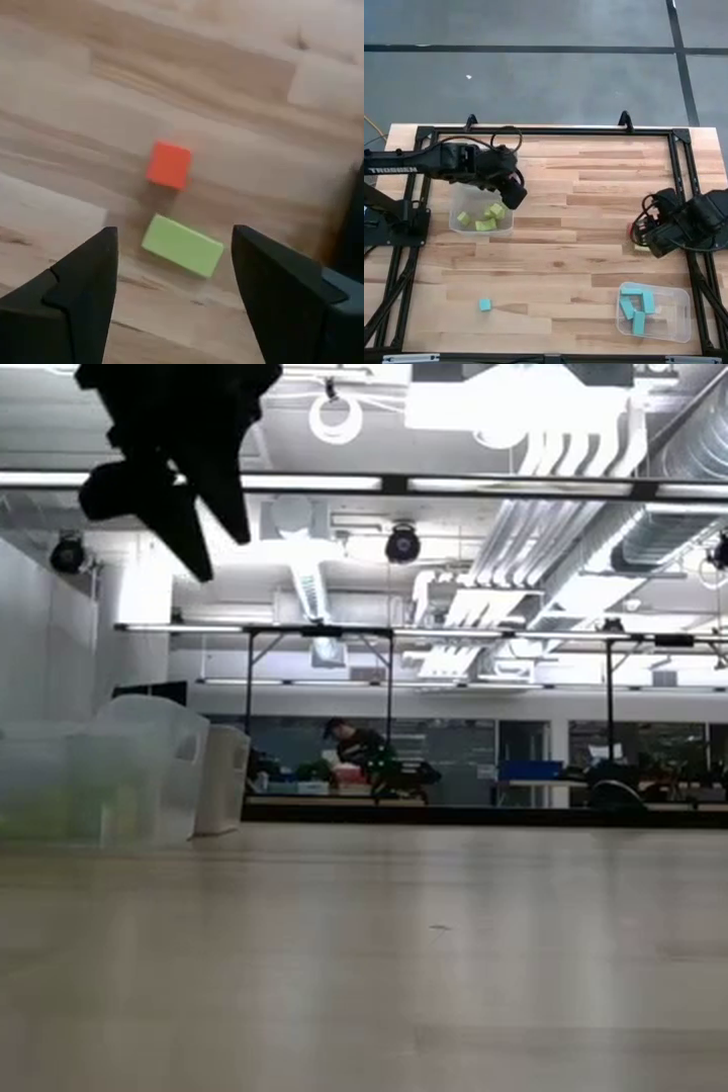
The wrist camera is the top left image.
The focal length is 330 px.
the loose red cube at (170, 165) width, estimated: 3.0 centimetres
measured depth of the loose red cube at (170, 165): 24.7 centimetres
